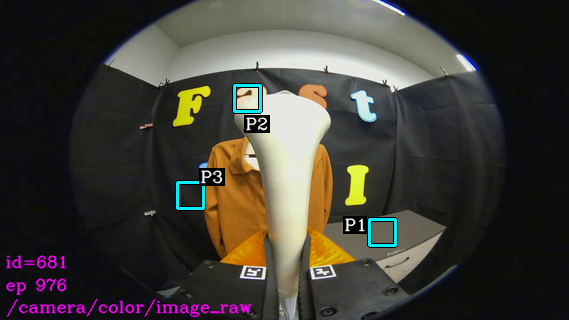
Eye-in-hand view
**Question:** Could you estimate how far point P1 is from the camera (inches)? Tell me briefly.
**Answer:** Around 17.1 in.

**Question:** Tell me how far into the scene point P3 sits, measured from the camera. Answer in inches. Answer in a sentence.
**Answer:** The depth is 32.0 in.

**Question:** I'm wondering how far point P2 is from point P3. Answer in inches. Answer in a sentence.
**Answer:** It comes to 31.5 in.

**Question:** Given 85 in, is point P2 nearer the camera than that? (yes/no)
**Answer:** Yes

